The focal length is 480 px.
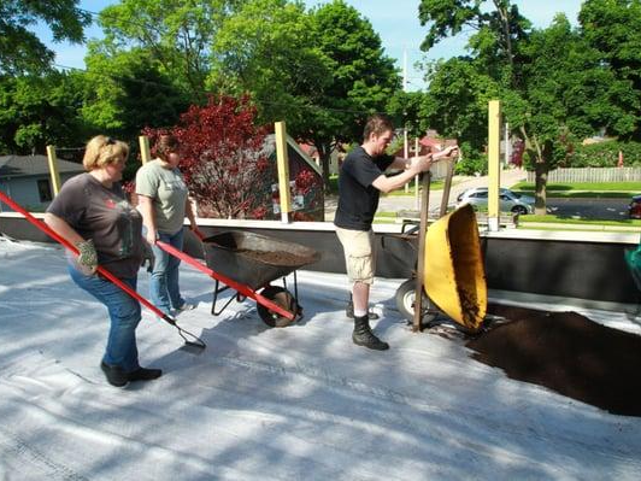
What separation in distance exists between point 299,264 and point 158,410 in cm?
135

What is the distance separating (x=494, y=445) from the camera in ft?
7.12

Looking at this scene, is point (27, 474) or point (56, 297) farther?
point (56, 297)

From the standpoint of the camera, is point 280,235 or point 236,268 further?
point 280,235

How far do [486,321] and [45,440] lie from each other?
2941mm

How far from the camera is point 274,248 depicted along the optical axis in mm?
3943

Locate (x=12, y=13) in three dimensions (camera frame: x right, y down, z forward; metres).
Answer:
(-7.72, -5.68, 12.14)

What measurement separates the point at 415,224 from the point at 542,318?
129cm

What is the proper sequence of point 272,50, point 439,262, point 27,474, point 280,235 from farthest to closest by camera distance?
point 272,50
point 280,235
point 439,262
point 27,474

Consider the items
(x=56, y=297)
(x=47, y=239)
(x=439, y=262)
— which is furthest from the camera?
(x=47, y=239)

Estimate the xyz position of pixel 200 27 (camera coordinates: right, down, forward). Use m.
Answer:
(-6.48, -11.54, 26.00)

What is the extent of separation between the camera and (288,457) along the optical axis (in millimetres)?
2108

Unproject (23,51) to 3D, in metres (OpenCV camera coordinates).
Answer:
(-7.61, -4.85, 12.40)

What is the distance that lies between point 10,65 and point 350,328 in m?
13.3

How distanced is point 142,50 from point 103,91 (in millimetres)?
3223

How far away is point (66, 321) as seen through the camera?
157 inches

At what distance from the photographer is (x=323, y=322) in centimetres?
387

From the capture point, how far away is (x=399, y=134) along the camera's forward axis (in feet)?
102

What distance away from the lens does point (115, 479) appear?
200 centimetres

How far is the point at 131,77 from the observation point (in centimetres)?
2296

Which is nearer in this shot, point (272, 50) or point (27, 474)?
point (27, 474)

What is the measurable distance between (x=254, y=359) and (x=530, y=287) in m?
2.61

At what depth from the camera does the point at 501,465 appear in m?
2.01
